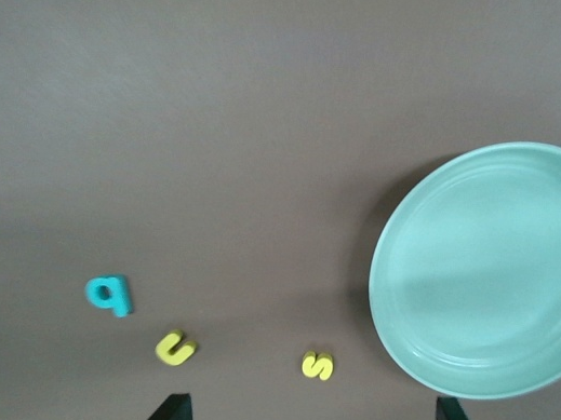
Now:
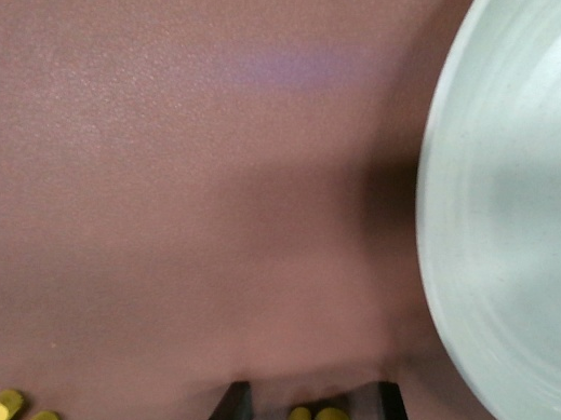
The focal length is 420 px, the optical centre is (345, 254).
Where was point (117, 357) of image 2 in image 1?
[229, 319]
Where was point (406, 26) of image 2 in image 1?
[377, 194]
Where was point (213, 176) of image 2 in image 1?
[287, 245]
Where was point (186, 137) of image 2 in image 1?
[278, 228]
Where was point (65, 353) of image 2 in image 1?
[206, 315]
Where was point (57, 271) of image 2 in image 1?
[210, 278]
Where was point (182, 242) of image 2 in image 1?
[268, 271]
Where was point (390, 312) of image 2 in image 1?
[357, 311]
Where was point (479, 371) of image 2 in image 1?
[391, 340]
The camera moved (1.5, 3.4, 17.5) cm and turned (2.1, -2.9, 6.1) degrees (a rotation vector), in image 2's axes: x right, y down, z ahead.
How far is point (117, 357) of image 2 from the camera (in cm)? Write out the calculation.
Match in image 1: (229, 319)
Lens distortion: small
Corrected for the turn = (229, 319) rotated by (-2.1, 2.9, -6.1) degrees = (259, 345)
Parallax in x = 259 − 117 = 142 px
Pixels from centre = 259 − 345 = -86 px
Depth = (focal length × move right − pixels from centre × move ahead) ÷ parallax = (420 × 1.5 − (-86) × 17.5) ÷ 142 = (630 − (-1505)) ÷ 142 = 2135 ÷ 142 = 15.0 cm
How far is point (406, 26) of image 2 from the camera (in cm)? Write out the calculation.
Match in image 1: (377, 194)
Lens distortion: small
Corrected for the turn = (377, 194) rotated by (-2.1, 2.9, -6.1) degrees = (392, 205)
Parallax in y = 205 − 26 = 179 px
Pixels from centre = 205 − 254 = -49 px
Depth = (focal length × move down − pixels from centre × move ahead) ÷ parallax = (420 × 3.4 − (-49) × 17.5) ÷ 179 = (1428 − (-857.5)) ÷ 179 = 2285.5 ÷ 179 = 12.8 cm
